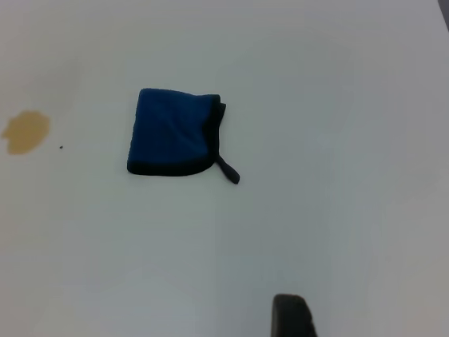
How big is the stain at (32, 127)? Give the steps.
Physical span ≈ 5.7 cm
Edge pixels: (8, 143), (48, 118)
Span in the image = √((48 - 8)² + (143 - 118)²) = 47 px
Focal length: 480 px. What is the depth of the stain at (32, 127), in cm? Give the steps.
Depth = focal length · physical span / span in the image = 480 · 5.7 / 47 = 58.2 cm
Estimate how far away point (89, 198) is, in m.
0.549
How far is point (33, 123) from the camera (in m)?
0.608
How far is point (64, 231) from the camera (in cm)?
52.6
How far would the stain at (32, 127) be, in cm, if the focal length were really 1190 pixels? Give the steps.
Depth = focal length · physical span / span in the image = 1190 · 5.7 / 47 = 144.3 cm
